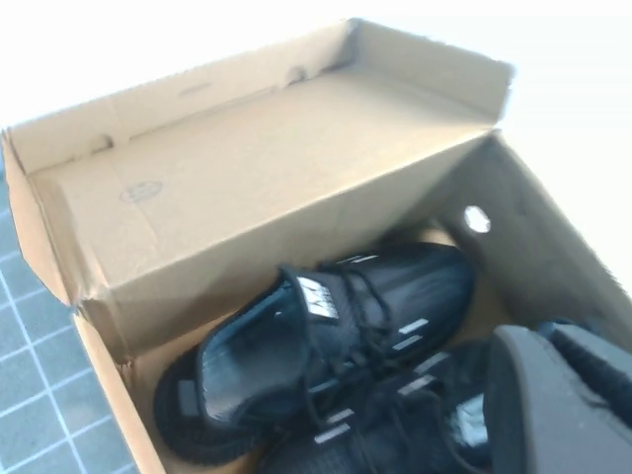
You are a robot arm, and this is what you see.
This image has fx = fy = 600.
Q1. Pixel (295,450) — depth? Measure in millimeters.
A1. 412 mm.

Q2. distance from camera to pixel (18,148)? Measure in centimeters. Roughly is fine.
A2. 48 cm.

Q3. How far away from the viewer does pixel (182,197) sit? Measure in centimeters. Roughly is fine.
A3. 44 cm.

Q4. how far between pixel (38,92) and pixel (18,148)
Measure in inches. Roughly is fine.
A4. 2 in.

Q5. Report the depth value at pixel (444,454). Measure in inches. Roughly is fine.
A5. 15 in.

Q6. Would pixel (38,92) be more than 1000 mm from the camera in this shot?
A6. Nope.

